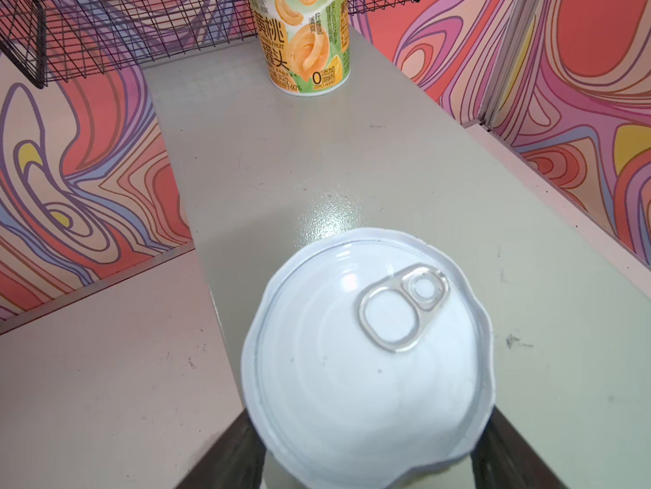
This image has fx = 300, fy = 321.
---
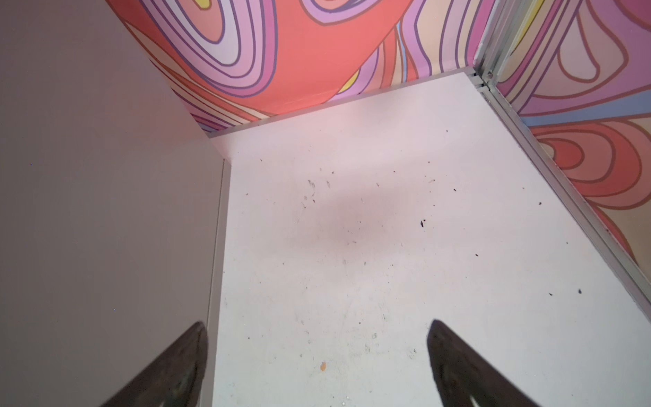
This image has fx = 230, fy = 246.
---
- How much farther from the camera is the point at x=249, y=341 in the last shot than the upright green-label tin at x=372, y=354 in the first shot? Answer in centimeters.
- 19.5 centimetres.
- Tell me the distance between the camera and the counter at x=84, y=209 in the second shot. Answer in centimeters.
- About 16.1 centimetres.
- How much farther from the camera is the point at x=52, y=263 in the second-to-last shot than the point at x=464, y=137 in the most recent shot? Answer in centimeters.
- 21.5 centimetres.
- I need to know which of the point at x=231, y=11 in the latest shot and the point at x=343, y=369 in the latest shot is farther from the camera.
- The point at x=231, y=11 in the latest shot.
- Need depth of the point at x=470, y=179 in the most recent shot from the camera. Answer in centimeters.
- About 33.4 centimetres.
